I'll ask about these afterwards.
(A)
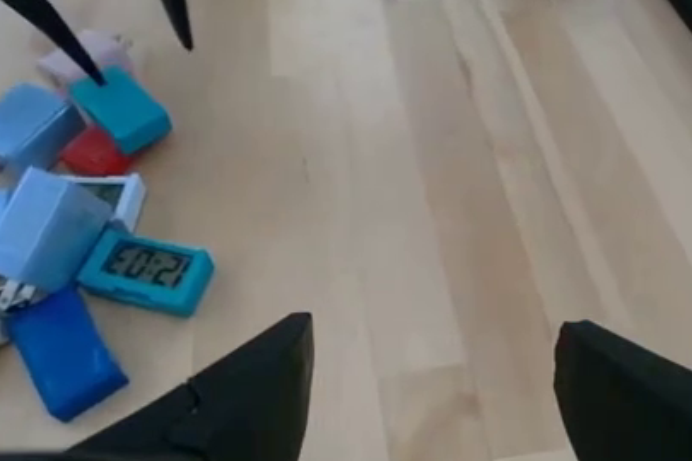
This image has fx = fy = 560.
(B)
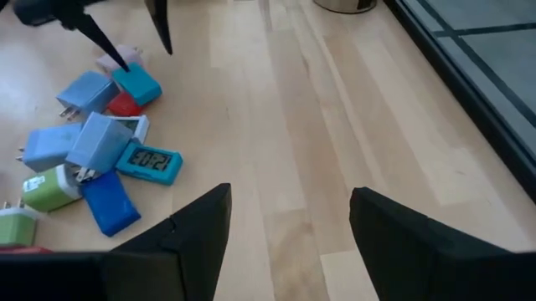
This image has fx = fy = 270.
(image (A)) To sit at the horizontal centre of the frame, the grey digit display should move right.
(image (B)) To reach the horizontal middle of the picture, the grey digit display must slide right.
